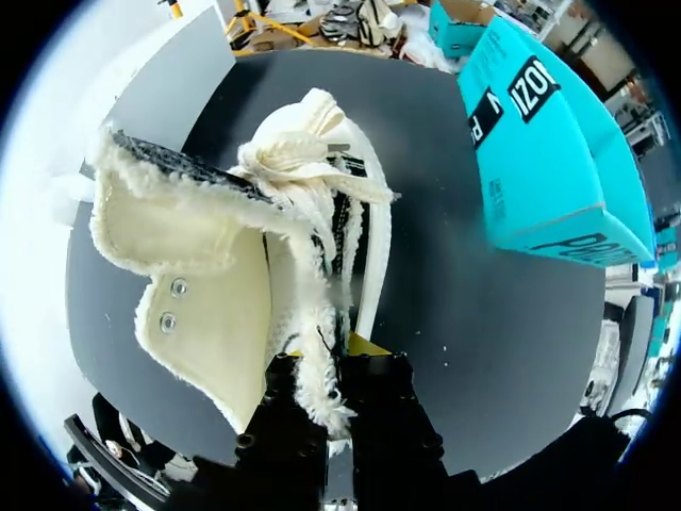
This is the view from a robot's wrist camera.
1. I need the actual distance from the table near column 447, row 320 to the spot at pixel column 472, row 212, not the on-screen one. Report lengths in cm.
12.4 centimeters
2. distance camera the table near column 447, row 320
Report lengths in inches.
8.1 inches
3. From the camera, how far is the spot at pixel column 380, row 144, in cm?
23.3 centimeters
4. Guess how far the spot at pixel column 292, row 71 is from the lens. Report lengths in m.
0.251 meters
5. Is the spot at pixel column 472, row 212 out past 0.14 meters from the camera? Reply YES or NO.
YES
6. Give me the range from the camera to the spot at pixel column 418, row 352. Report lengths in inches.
7.9 inches
